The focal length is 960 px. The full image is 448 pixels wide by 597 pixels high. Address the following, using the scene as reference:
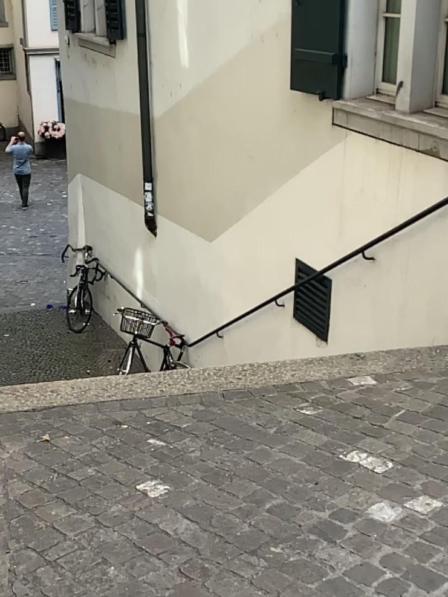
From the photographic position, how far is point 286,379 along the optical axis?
4.11 meters

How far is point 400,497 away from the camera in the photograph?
10.1 ft

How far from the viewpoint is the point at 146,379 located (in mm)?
4169

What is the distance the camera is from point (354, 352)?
15.0 ft

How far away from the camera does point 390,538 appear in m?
2.85

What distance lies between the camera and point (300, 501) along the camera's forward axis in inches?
121

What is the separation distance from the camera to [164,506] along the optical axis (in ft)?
10.0

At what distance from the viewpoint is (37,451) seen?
11.4 feet

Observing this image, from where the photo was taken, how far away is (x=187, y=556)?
2761 millimetres
